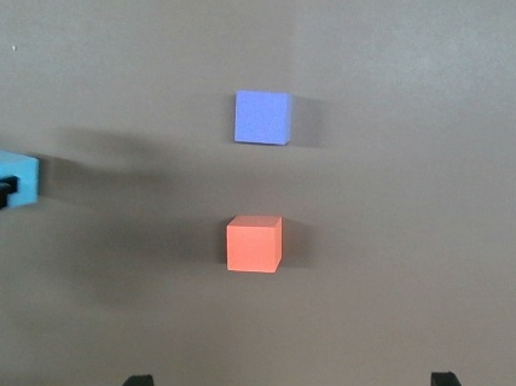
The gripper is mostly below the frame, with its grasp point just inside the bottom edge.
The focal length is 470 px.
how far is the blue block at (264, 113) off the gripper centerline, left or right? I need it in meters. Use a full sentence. The horizontal offset in the image from the tool tip to the blue block at (264, 113) is 0.057 meters left.
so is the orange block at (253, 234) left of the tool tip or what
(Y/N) Y
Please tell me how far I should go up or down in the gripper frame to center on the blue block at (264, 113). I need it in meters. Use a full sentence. The TCP, moving up or down in gripper coordinates to center on the blue block at (264, 113), needs to go 0.130 meters up.
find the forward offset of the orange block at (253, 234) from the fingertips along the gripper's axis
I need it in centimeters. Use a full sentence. Projected onto the approach axis, the distance from the fingertips to the orange block at (253, 234) comes to 42.8 centimeters.
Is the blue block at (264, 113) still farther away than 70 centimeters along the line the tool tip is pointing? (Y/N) N
